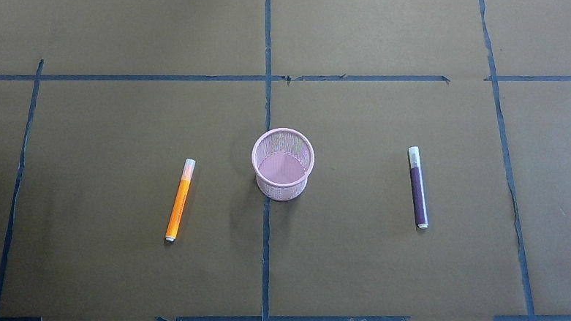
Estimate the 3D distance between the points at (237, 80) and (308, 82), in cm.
12.5
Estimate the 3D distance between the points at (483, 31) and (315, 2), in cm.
31.3
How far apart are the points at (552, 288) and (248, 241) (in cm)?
46.9
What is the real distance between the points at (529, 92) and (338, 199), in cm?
39.4
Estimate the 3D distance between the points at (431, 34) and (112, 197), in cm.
62.7
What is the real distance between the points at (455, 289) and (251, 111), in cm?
43.3
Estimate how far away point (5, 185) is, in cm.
82.6
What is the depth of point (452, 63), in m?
0.914
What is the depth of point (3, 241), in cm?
79.4
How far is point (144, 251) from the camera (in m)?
0.791
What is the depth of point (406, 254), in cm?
79.2
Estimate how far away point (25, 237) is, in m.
0.794
